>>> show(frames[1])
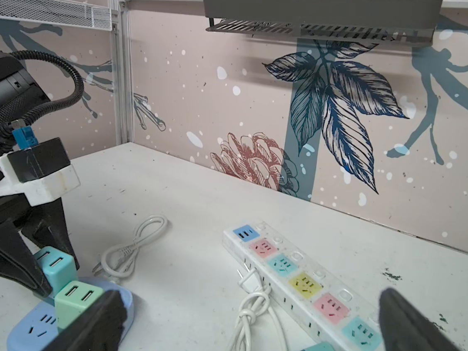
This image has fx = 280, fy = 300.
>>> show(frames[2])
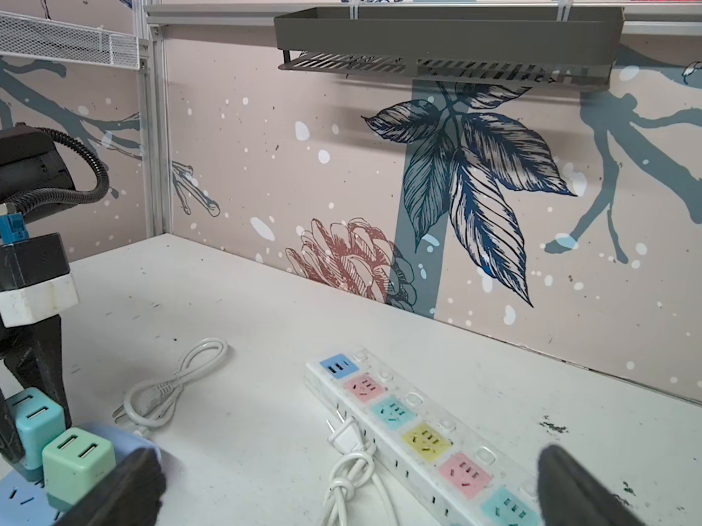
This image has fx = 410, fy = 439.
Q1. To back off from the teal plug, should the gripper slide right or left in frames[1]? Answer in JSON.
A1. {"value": "right"}

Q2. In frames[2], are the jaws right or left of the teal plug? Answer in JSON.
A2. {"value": "right"}

